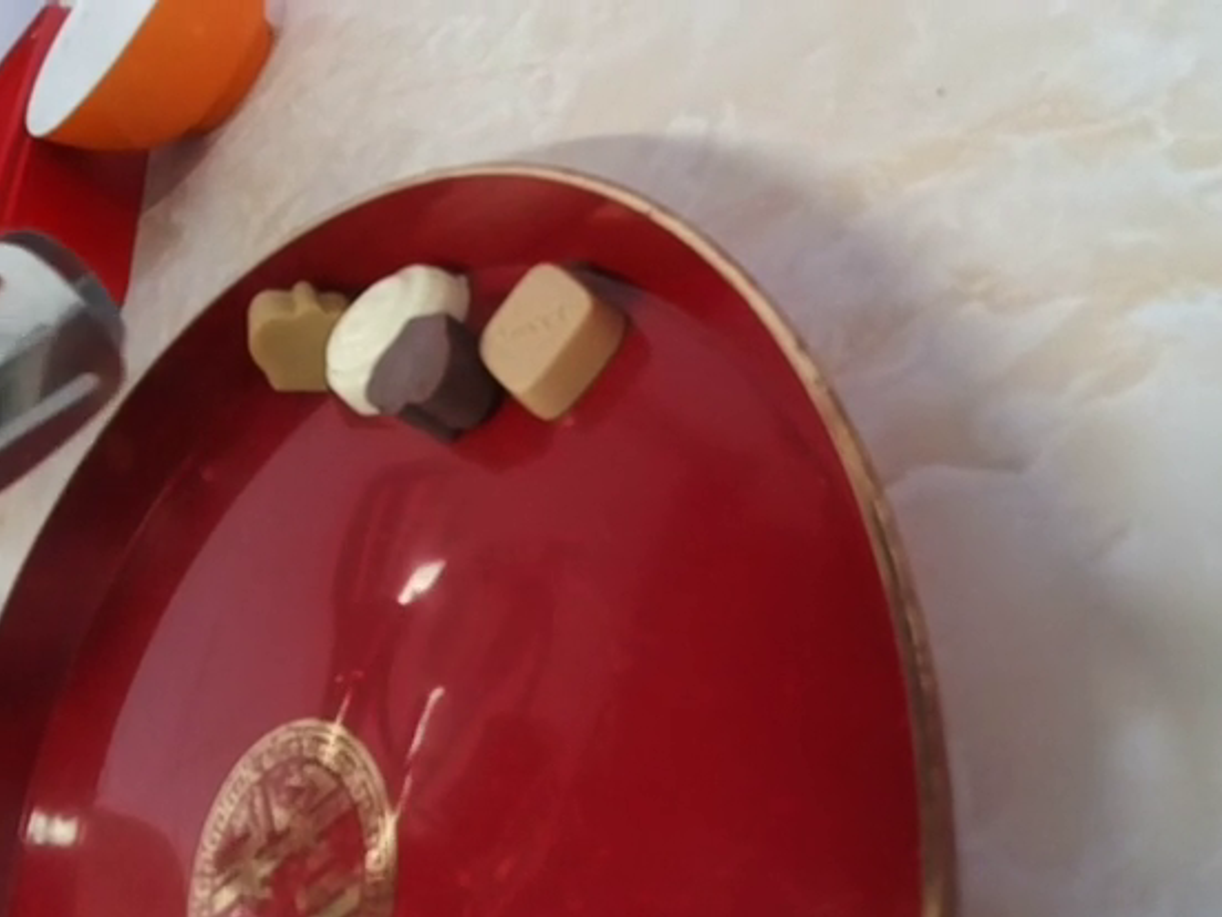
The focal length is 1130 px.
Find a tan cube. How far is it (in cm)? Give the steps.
Pixel: (554, 333)
Opposite edges: (509, 391), (589, 289)
Apparent size = √((589 - 509)² + (391 - 289)²) = 130 px
Actual size ≈ 2.5 cm
Depth = focal length · actual size / apparent size = 1130 · 2.5 / 130 = 21.7 cm
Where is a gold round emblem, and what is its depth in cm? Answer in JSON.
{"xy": [293, 869], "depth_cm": 21.9}
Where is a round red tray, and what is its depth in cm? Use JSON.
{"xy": [386, 743], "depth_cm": 21.5}
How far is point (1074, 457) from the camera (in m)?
0.15
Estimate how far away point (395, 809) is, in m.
0.21
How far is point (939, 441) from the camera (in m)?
0.17
